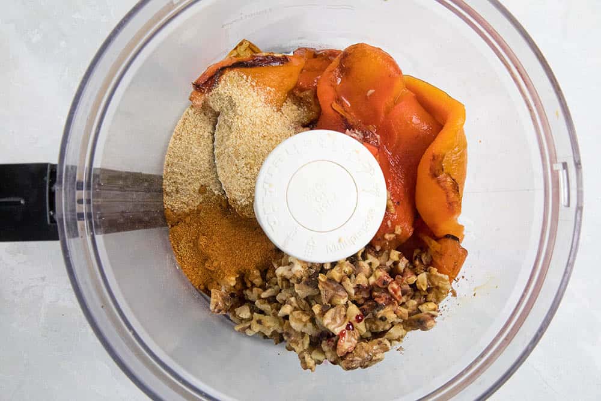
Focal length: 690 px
<question>Planning a pinch grasp on the roasted red pepper near (380, 126): how wide is it?</question>
<answer>4.7 cm</answer>
<question>What is the distance between the camera and the roasted red pepper near (380, 126)?</question>
<answer>30.2 cm</answer>
<question>Okay, and how long is the roasted red pepper near (380, 126)?</question>
<answer>8.5 cm</answer>
